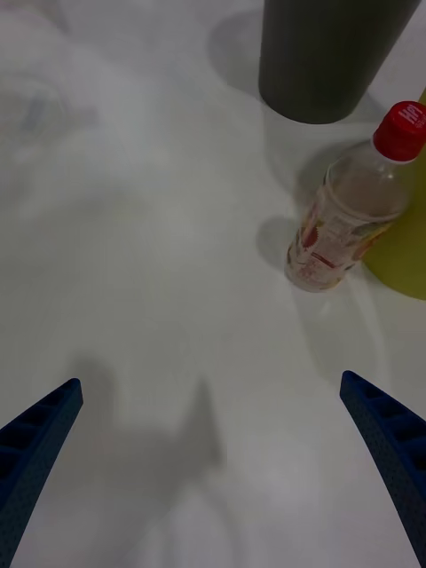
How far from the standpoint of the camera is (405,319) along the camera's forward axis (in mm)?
385

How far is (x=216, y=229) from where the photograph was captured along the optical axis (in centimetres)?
41.8

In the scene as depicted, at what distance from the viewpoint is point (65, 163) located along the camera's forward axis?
1.443 ft

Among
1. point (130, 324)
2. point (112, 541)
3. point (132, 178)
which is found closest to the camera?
point (112, 541)

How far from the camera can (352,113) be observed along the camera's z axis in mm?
509

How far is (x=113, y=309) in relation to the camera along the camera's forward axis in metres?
0.366

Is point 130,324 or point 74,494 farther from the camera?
point 130,324

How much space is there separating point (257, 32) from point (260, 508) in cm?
67.7

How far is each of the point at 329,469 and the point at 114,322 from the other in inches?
9.91

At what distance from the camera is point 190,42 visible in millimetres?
558

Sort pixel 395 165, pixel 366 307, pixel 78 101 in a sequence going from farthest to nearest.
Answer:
pixel 78 101, pixel 366 307, pixel 395 165

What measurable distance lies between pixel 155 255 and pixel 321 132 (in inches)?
11.85

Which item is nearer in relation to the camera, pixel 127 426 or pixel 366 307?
pixel 127 426

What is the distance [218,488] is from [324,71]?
475mm

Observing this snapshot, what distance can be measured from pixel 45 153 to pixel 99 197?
0.103 metres

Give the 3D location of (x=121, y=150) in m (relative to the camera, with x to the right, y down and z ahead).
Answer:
(-0.116, -0.179, 0.456)

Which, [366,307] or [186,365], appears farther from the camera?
[366,307]

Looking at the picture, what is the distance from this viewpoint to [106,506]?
294 mm

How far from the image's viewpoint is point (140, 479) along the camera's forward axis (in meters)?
0.303

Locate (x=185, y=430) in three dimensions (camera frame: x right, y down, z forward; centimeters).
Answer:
(-2.2, 13.4, 32.3)

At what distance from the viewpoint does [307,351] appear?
365mm

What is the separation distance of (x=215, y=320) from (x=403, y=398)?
207 millimetres

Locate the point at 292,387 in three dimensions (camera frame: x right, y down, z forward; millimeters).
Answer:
(83, 101, 349)
